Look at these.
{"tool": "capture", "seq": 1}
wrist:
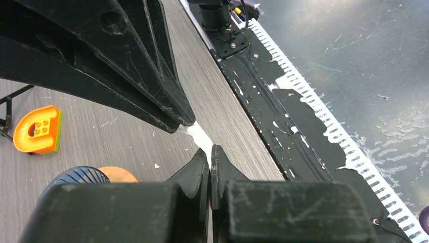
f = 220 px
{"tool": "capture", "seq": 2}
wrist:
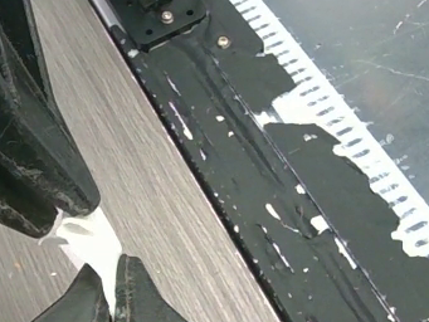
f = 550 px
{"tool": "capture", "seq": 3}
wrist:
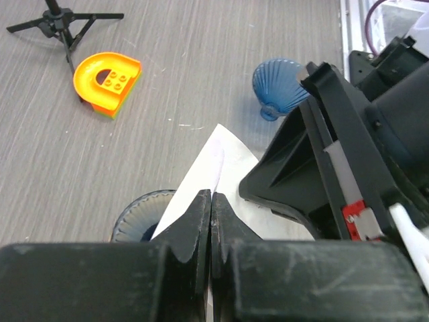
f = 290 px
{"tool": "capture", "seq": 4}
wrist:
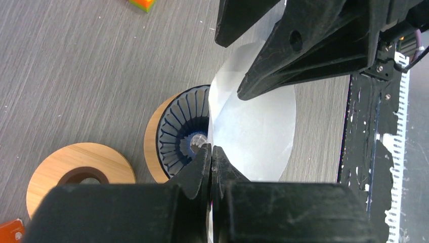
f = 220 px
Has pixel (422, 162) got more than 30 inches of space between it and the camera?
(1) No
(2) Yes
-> 1
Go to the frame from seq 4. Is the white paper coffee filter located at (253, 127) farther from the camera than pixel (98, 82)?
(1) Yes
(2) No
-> 2
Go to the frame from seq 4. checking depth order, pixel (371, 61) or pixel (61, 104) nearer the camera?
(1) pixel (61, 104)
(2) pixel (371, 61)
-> 2
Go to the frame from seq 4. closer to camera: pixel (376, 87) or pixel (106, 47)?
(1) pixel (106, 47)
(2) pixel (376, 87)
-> 1
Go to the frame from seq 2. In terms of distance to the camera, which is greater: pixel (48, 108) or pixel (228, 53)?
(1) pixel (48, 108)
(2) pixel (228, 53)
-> 2
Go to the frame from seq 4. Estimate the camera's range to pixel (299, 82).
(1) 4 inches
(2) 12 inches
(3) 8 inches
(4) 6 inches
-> 4
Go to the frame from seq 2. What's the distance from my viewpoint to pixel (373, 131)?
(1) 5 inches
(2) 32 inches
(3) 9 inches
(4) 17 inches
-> 4
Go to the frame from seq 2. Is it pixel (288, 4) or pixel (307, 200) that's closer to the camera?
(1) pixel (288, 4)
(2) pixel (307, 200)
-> 2
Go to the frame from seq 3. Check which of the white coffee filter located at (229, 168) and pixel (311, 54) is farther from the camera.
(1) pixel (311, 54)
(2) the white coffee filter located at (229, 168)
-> 1
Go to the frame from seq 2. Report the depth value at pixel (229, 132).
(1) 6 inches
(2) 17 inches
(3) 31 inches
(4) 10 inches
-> 2
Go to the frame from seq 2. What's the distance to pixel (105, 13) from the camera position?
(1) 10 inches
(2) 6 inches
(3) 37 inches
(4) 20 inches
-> 4
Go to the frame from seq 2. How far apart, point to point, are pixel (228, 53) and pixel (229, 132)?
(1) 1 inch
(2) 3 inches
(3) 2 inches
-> 2
